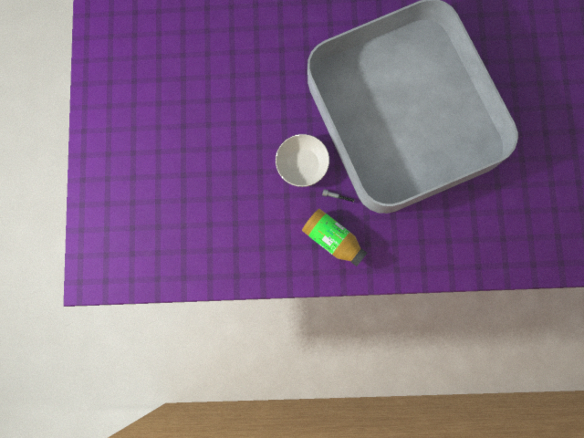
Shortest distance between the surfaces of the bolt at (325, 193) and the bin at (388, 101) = 0.008 m
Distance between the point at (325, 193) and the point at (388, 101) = 0.208 m
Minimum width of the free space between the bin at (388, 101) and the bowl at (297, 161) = 0.021 m
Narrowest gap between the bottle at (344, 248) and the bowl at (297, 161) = 0.044 m
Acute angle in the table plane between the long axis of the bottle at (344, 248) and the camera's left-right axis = 39 degrees
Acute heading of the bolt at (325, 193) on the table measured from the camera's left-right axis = 16 degrees
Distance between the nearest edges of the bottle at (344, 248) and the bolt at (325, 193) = 0.030 m
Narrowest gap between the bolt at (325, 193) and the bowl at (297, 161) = 0.019 m
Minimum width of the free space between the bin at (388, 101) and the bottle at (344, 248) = 0.057 m
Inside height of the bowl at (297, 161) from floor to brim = 0.029 m
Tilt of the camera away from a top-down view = 10 degrees
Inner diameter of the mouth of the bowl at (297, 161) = 0.091 m
